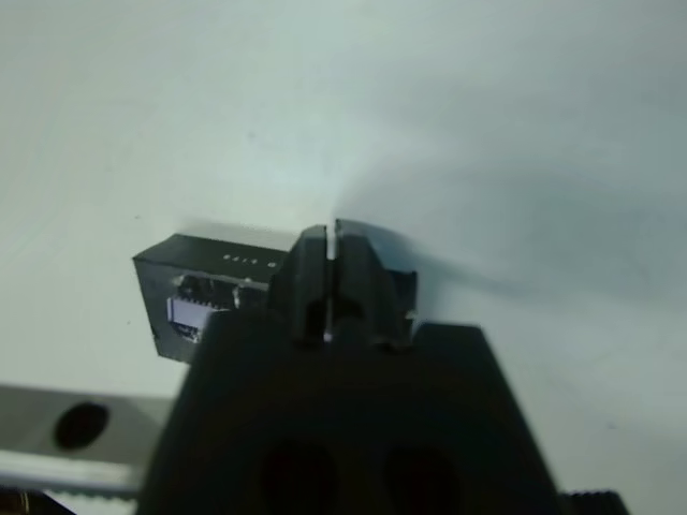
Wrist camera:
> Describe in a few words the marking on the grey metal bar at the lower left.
A dark round hole
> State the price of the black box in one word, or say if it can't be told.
Unknown
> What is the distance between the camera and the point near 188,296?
Roughly 13.4 cm.
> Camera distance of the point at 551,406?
About 13.6 cm.
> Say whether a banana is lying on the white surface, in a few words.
No, there is no banana.
